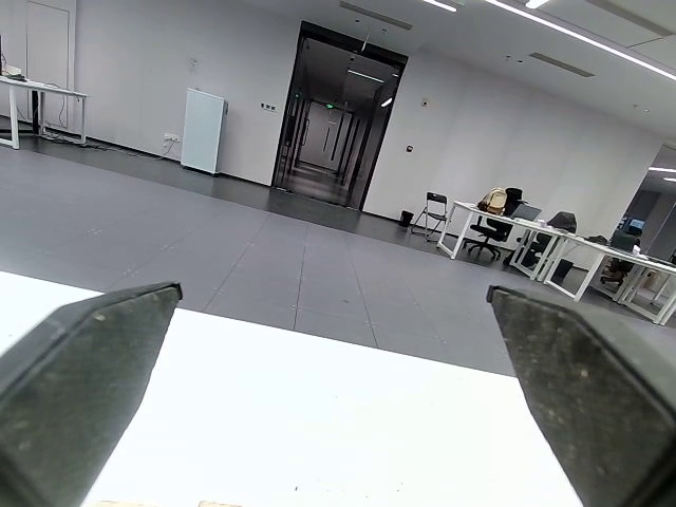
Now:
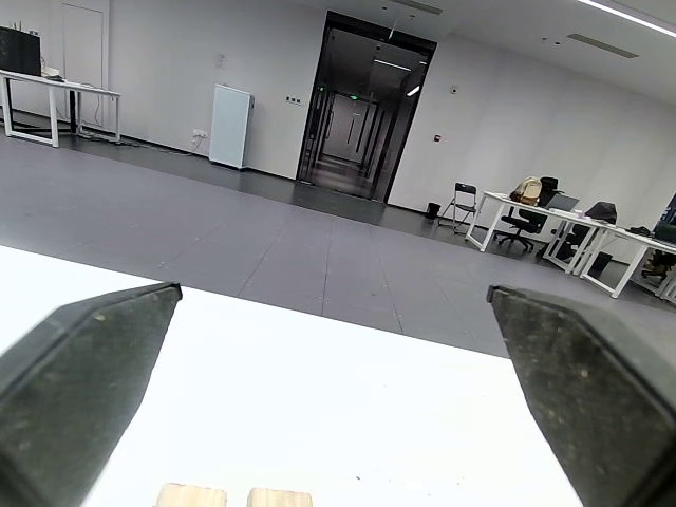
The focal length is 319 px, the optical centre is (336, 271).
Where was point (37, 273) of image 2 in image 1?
out of view
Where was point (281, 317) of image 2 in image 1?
[239, 332]
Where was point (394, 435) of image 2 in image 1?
[345, 450]
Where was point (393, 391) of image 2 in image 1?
[348, 405]
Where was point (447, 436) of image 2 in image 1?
[397, 449]
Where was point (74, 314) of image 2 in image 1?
on the gripper
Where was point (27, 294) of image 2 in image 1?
out of view
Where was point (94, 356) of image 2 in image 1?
on the gripper
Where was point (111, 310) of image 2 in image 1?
on the gripper
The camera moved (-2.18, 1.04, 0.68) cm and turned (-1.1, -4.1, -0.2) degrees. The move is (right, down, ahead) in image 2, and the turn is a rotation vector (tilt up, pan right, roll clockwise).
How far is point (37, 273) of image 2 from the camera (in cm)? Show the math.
Same point in image 1: out of view, so can't triangulate
Depth by eye ~ 34.9 cm
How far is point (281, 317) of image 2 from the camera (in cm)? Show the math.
Same point in image 1: (239, 332)
Lens distortion: small
Without the rotation = (239, 332) rotated by (1.1, 4.1, 0.2) degrees = (264, 324)
Disparity in x = 264 - 281 = -17 px
Pixels from centre = 264 - 336 = -72 px
Depth = (focal length * move right - pixels from centre * move ahead) / disparity = (319 * (-2.18) - (-72) * 0.68) / (-17) = (-695.42 - (-48.96)) / (-17) = -646.46 / (-17) = 38.0 cm
